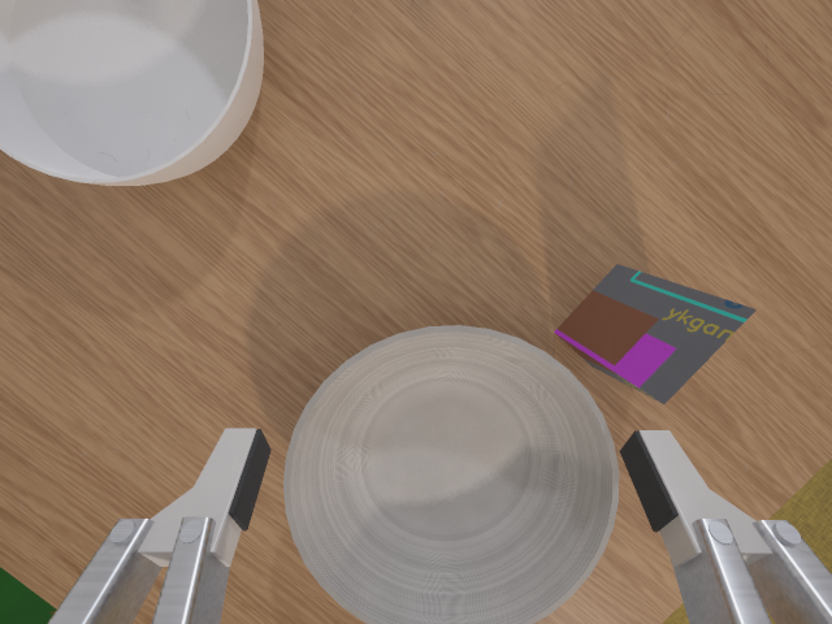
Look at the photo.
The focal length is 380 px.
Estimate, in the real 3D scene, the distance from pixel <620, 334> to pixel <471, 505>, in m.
0.118
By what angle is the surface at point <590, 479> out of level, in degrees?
53
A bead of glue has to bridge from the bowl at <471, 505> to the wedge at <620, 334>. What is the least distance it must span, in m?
0.013
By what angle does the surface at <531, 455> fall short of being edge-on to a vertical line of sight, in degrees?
60
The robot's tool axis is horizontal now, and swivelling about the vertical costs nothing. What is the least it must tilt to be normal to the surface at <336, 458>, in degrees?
50
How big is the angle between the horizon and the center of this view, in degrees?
85
